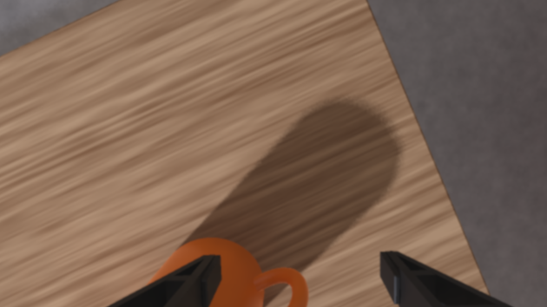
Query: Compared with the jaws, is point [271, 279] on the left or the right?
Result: left
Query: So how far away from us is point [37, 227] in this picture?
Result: roughly 22.8 cm
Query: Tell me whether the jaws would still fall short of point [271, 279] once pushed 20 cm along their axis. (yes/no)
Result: no
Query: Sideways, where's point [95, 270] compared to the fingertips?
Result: left 15.6 cm
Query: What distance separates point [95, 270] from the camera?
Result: roughly 23.3 cm
